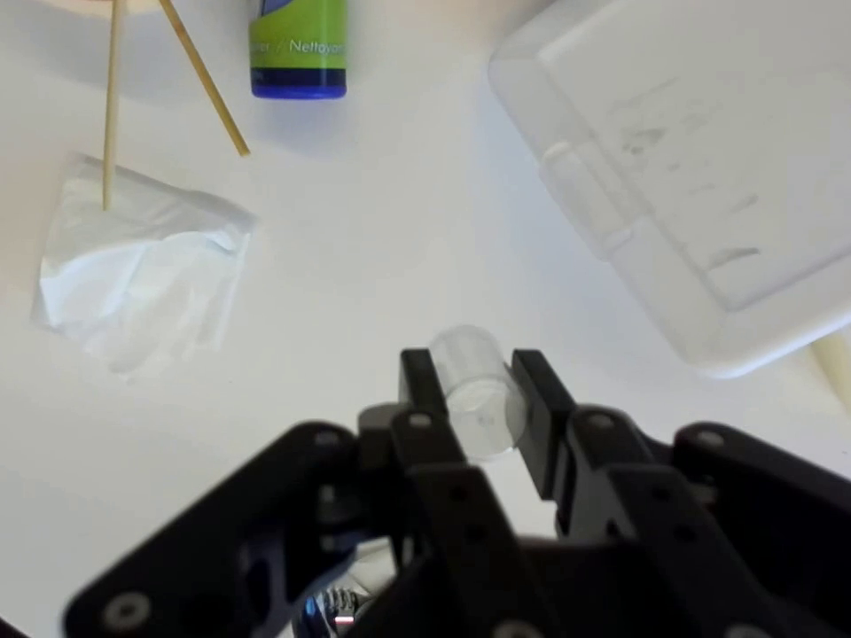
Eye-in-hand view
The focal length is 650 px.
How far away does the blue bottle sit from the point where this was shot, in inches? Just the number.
12.4
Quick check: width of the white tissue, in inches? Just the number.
4.5
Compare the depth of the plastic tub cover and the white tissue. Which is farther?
white tissue
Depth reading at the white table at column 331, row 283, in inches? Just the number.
16.0
